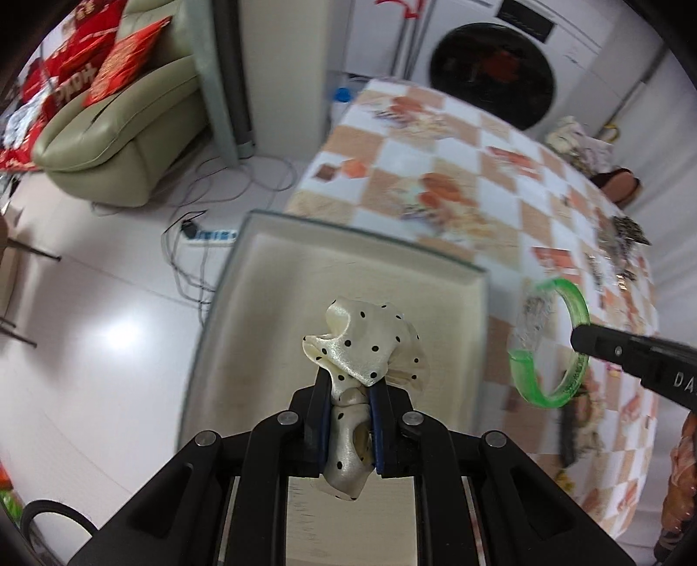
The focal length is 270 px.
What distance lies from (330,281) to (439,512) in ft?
0.649

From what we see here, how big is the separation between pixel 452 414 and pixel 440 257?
0.445 ft

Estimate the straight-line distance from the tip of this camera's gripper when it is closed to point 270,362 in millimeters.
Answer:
94

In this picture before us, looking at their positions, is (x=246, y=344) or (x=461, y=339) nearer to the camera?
(x=246, y=344)

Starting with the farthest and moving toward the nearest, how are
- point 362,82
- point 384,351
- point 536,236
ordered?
point 362,82 → point 536,236 → point 384,351

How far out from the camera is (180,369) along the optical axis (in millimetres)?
690

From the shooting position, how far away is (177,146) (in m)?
0.693

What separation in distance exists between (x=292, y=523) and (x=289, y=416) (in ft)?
0.543

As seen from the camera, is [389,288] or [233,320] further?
[389,288]

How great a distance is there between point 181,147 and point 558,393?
1.142 meters

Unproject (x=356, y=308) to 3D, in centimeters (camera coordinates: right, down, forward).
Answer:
(0.2, 0.4, 10.7)

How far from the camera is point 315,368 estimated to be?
0.202m

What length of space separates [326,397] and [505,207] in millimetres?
328

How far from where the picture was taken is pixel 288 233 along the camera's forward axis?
0.225 m

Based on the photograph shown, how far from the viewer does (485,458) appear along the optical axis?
0.058 metres

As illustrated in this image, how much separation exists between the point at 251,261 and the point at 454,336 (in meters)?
0.192

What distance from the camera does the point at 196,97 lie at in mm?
602

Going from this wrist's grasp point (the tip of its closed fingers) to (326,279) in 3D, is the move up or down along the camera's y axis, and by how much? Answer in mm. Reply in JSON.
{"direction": "up", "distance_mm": 50}

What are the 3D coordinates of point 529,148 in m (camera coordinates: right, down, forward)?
(0.322, -0.270, 0.352)

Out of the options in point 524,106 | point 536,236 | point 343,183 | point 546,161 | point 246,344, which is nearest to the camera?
point 246,344

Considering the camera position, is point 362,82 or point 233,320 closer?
point 233,320

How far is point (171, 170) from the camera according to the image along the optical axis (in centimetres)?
89.2

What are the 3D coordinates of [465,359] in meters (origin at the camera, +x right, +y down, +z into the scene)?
(0.100, 0.055, 0.219)

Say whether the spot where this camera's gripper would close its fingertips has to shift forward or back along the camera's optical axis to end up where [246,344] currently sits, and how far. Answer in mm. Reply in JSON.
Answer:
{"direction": "forward", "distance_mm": 70}

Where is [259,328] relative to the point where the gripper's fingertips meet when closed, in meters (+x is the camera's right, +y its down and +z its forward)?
(-0.074, -0.010, 0.075)

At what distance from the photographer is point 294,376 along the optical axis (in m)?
0.198

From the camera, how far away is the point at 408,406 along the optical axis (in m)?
0.089
